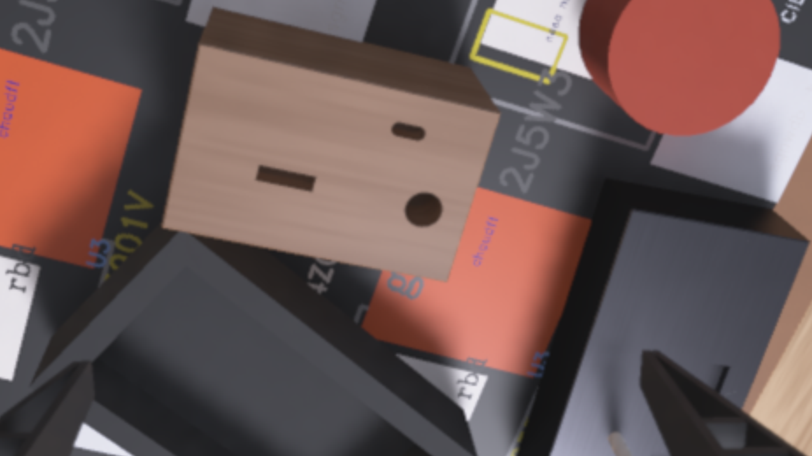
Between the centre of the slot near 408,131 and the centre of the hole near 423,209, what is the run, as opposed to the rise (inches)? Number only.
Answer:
1
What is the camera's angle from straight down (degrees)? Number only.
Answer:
25
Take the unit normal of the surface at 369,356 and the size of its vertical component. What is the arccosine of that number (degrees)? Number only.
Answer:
90
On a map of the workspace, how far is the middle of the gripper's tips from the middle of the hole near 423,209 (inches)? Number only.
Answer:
1
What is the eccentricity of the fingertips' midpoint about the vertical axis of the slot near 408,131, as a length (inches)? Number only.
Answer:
1
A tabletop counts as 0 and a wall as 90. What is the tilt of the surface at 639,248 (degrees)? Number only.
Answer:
0
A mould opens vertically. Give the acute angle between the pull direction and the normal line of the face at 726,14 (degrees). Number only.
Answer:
0
